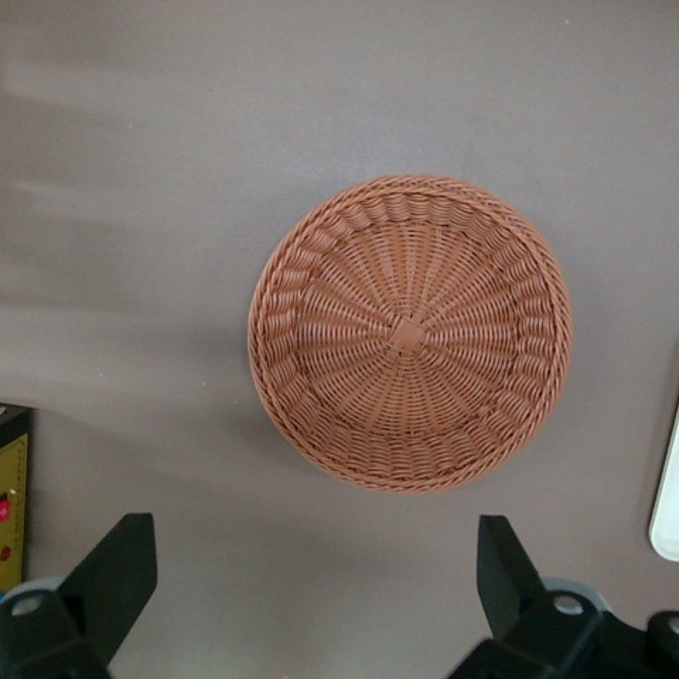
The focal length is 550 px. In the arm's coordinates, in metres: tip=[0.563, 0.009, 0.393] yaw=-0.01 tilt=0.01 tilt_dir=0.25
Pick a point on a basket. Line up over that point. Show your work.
Basket: pixel (409, 318)
Where the gripper would land: (343, 337)
Offset right in the picture ≈ 0.065 m
Offset up in the picture ≈ 0.018 m
Picture right, in the arm's axes = (cos(yaw), sin(yaw)) = (cos(-0.01), sin(-0.01)) = (1.000, -0.010)
Picture up, in the arm's axes = (-sin(yaw), cos(yaw)) = (0.010, 1.000)
Move = offset right · picture right + offset up · picture up = 0.065 · (1.000, -0.010) + 0.018 · (0.010, 1.000) = (0.065, 0.017) m
New position = tip + move = (0.563, 0.009) + (0.065, 0.017) = (0.628, 0.026) m
Distance to move = √(0.065² + 0.017²) = 0.067 m
Lined up already (within 0.02 m)? 0.067 ≥ 0.02, so no
